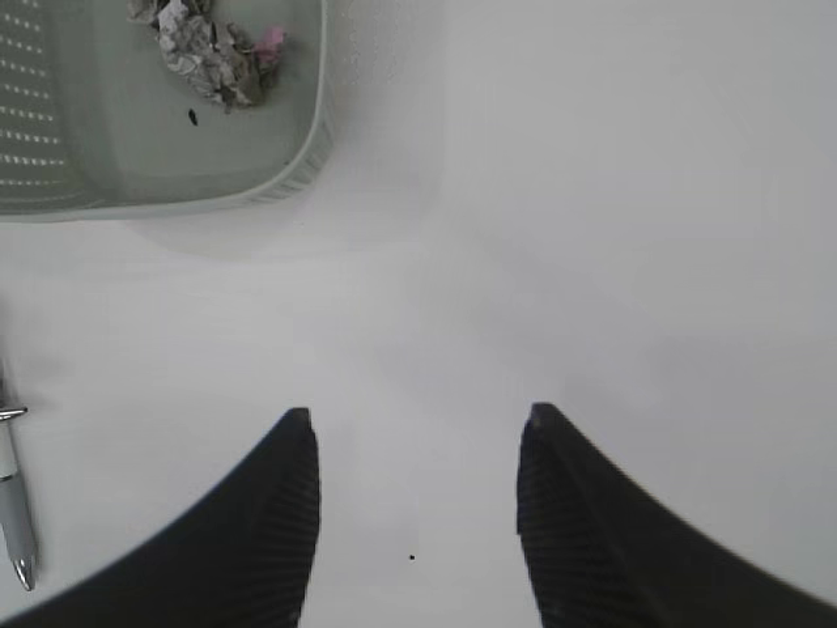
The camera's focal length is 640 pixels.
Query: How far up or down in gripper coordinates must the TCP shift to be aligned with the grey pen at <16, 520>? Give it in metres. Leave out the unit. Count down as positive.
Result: 0.152
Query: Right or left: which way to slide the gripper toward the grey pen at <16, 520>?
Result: left
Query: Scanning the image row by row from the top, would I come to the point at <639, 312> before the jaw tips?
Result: yes
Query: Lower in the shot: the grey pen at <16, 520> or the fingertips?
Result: the grey pen at <16, 520>
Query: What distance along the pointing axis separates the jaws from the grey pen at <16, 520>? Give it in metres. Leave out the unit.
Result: 0.137
